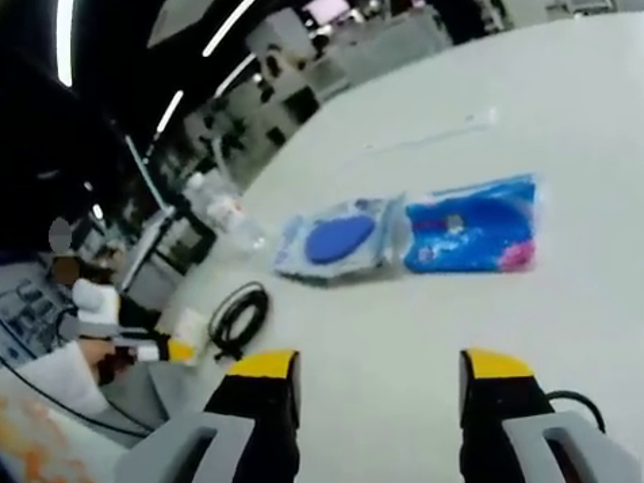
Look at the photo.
Between the spot at (578, 397) and the spot at (191, 123), the one that comes first in depth is the spot at (578, 397).
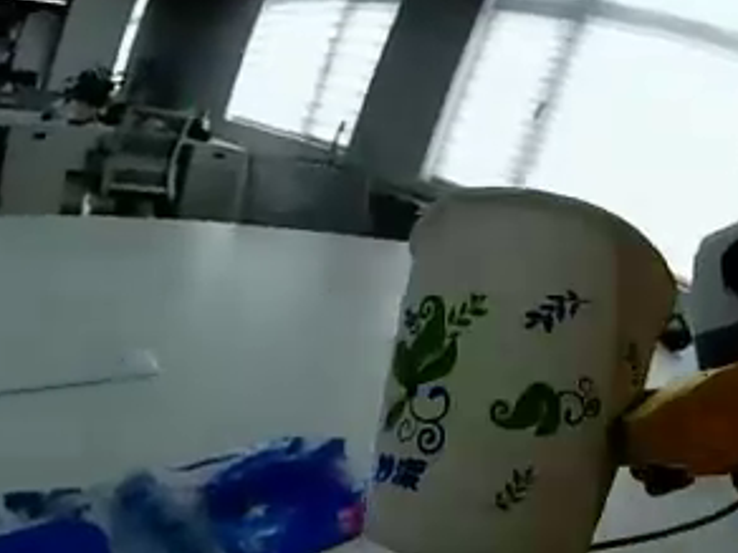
Between the spot at (539, 135) and the spot at (380, 36), the one that comes first in depth is the spot at (539, 135).
